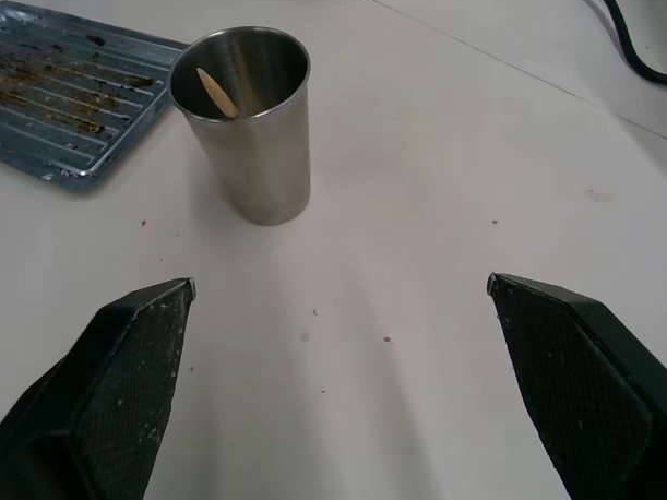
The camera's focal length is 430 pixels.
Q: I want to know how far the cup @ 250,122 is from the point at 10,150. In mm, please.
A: Around 214 millimeters.
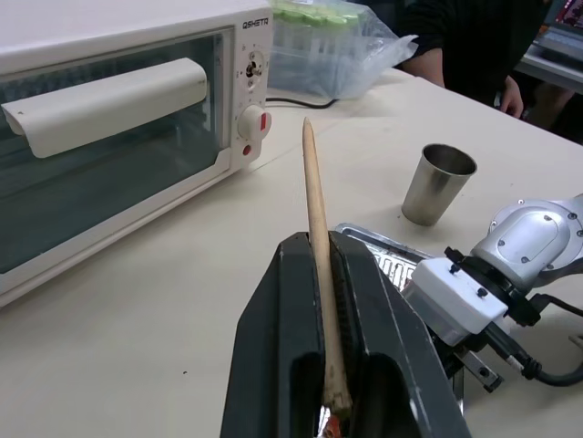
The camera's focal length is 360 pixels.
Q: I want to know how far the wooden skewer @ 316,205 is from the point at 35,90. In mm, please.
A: Around 194 millimeters.
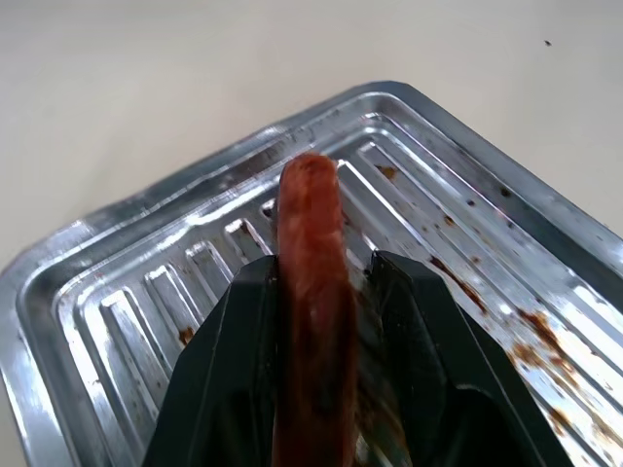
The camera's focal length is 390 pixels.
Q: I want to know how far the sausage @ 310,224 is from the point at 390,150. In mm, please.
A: Around 56 millimeters.
